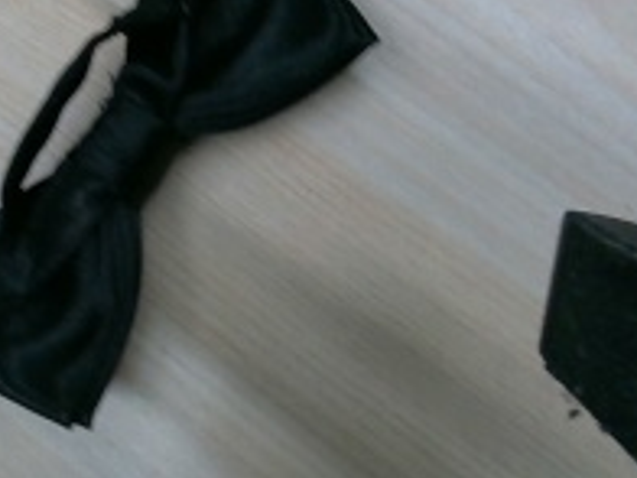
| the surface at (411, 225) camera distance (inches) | 5.5 |
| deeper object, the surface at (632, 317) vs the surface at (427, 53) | surface at (427, 53) |
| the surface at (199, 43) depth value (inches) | 5.1 |
